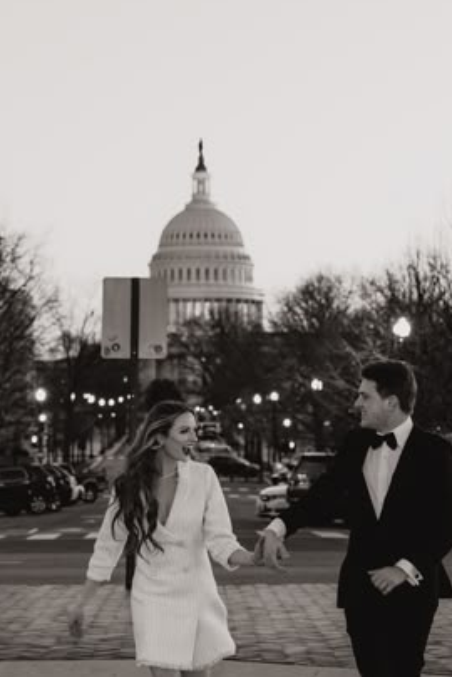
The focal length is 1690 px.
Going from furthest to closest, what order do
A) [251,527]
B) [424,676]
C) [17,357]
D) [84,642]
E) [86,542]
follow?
[17,357], [251,527], [86,542], [84,642], [424,676]

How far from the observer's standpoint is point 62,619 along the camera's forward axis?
47.8 feet

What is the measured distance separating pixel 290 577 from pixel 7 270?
146 feet

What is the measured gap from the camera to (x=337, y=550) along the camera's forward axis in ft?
92.0

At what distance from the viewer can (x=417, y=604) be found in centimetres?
663

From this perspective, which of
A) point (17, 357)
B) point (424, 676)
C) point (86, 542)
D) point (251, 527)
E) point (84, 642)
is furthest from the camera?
point (17, 357)

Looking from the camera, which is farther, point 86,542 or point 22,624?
point 86,542

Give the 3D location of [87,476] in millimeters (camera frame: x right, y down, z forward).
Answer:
(-6043, 6049, 74192)

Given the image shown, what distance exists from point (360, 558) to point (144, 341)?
6.82 m

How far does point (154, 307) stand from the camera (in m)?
13.5

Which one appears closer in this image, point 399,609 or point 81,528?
point 399,609

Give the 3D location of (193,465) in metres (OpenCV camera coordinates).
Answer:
(-0.14, 0.52, 7.01)

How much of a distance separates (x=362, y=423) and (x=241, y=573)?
1434cm

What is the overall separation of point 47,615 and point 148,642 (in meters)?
8.25

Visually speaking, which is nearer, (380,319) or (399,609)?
(399,609)

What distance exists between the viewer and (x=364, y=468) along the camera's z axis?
6.80 meters

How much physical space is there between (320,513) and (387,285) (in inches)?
2573

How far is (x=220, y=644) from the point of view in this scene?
6874 millimetres

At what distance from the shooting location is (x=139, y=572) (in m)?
6.90

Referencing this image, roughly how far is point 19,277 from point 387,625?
201ft

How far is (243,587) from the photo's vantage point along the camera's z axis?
18.5 meters

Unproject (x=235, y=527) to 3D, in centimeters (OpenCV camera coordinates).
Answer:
(20, 404, 3622)

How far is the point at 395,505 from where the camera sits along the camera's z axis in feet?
21.9
